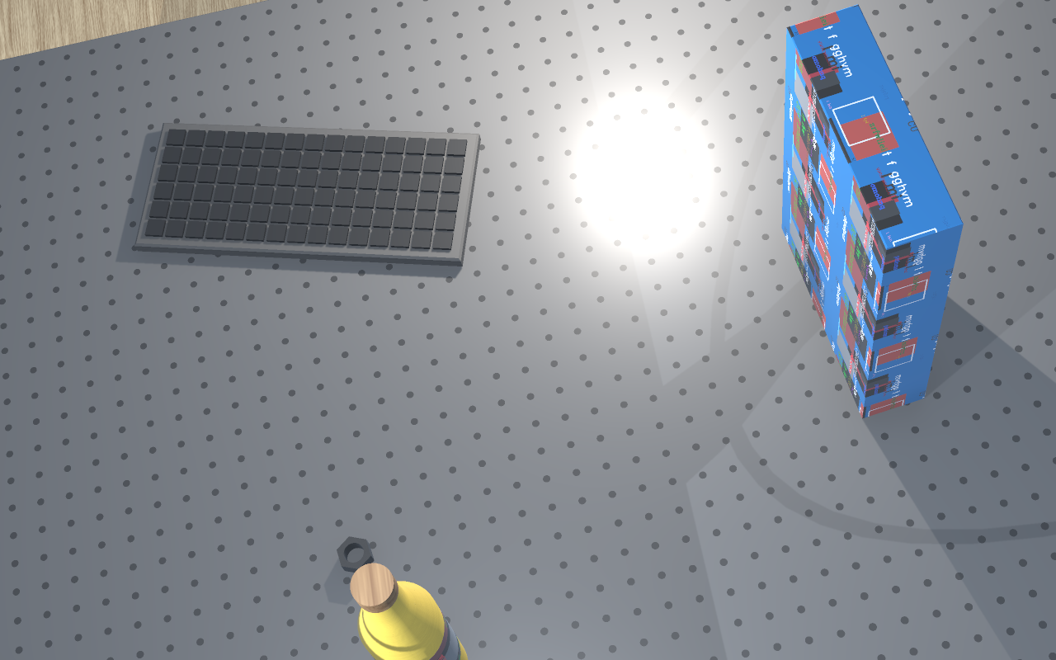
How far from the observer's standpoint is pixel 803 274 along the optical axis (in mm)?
1451

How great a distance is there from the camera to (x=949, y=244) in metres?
1.154

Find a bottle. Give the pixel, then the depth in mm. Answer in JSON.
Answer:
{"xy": [401, 619], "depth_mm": 1189}

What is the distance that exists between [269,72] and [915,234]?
28.52 inches

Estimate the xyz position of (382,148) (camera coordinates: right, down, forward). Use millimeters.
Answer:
(-132, -164, 1550)

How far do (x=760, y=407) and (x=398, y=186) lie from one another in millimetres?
382

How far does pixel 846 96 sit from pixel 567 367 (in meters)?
0.383

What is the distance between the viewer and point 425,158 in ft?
5.063

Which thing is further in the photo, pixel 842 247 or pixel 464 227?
pixel 464 227

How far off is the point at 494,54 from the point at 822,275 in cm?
41.1

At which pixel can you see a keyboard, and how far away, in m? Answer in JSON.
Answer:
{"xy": [310, 194], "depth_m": 1.539}

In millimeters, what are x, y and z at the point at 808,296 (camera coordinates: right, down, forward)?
(238, -28, 1455)

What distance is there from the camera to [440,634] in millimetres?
1241

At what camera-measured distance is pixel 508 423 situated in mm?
1439

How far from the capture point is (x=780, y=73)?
155.1 cm

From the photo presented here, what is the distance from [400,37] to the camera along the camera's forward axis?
5.314ft

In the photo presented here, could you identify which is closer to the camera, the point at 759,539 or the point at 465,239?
the point at 759,539

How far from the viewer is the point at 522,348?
1.467 metres

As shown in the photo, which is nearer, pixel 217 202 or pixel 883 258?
pixel 883 258
